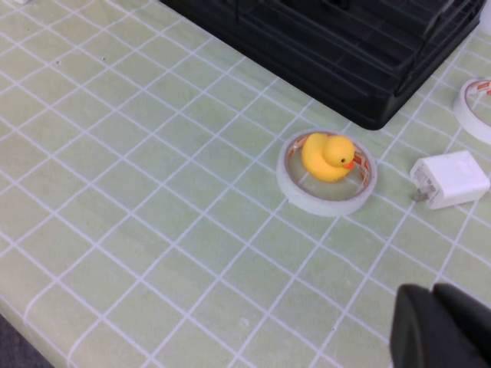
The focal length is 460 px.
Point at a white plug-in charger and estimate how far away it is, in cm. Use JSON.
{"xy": [450, 179], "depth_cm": 39.7}
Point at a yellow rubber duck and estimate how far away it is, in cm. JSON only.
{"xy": [327, 155], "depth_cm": 39.1}
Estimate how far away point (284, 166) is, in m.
0.40
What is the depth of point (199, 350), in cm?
31.6
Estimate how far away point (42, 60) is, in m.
0.45
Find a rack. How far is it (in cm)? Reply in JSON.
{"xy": [360, 55], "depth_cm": 47.4}
